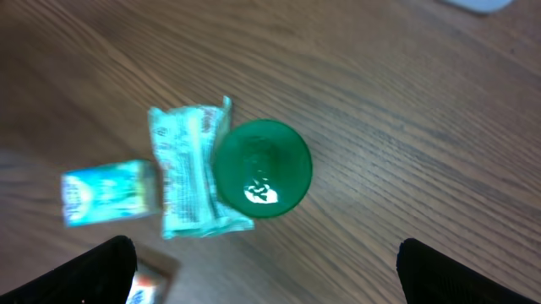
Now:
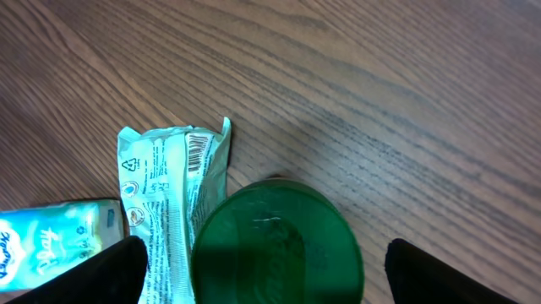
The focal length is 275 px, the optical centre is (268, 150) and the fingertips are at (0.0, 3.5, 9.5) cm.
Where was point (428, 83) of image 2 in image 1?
[366, 67]
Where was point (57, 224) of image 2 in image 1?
[110, 175]
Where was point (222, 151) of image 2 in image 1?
[226, 120]
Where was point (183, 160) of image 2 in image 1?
[198, 125]
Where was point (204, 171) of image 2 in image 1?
[214, 130]
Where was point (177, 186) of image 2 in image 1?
[195, 142]
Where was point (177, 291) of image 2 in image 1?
[199, 210]
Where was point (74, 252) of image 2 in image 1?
[124, 193]
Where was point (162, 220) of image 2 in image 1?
[186, 165]
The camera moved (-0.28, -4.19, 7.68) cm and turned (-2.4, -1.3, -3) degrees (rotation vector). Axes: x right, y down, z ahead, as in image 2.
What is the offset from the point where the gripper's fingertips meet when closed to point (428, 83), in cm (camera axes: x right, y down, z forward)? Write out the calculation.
Match in image 1: (366, 67)
Lens distortion: small
With the camera's turn undone = (366, 67) rotated by (2.4, 1.3, 3) degrees = (379, 59)
Disparity in x = 379 - 428 = -49 px
Pixels from centre = 379 - 268 = 111 px
Depth = (focal length * move right - pixels from centre * move ahead) / disparity = (275 * (-0.28) - 111 * 7.68) / (-49) = (-77 - 852.48) / (-49) = -929.48 / (-49) = 19.0 cm
Right of the camera ≈ 11.2 cm
Down from the camera ≈ -4.7 cm
Offset = (right, down, depth) - fingertips = (11.2, -4.7, 19.0) - (0.0, 3.5, 9.5) = (11.2, -8.2, 9.5) cm
Between the fingers? no
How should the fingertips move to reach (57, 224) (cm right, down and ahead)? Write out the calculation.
Match in image 1: (110, 175)
Lens distortion: small
With the camera's turn undone = (110, 175) rotated by (2.4, 1.3, 3) degrees = (118, 155)
Disparity in y = 155 - 224 = -69 px
Pixels from centre = 155 - 150 = 5 px
Depth = (focal length * move down - pixels from centre * move ahead) / disparity = (275 * (-4.19) - 5 * 7.68) / (-69) = (-1152.25 - 38.4) / (-69) = -1190.65 / (-69) = 17.3 cm
Right of the camera ≈ -13.5 cm
Down from the camera ≈ 4.7 cm
Offset = (right, down, depth) - fingertips = (-13.5, 4.7, 17.3) - (0.0, 3.5, 9.5) = (-13.5, 1.2, 7.8) cm
Between the fingers? no
